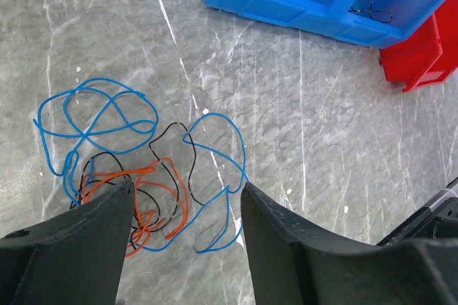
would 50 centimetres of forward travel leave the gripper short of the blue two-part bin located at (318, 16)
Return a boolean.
False

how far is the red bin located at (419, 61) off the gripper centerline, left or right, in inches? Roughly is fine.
13 inches right.

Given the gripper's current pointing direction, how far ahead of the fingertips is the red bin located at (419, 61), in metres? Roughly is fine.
0.28 metres.

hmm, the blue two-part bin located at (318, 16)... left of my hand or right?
Right.

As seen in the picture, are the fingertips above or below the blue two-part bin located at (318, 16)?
Below.

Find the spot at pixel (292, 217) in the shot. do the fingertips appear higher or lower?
Higher.

